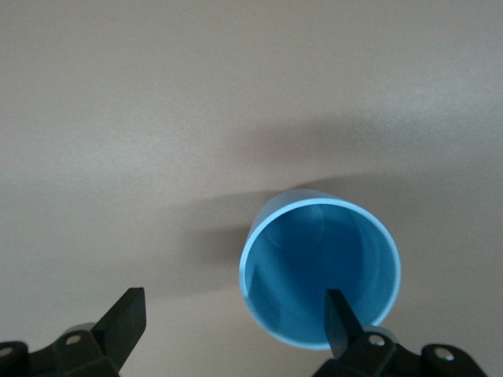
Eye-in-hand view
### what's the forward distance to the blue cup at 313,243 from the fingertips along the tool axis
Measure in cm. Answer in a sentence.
Counting only the direction the gripper points, the blue cup at 313,243 is ahead of the jaw tips by 7.8 cm.

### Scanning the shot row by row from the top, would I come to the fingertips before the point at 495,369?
Yes.

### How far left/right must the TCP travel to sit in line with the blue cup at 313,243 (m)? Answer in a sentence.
The left/right gap between the gripper fingers and the blue cup at 313,243 measures 0.057 m right.

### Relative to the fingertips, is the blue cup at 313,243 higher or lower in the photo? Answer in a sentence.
The blue cup at 313,243 is higher in the photo.

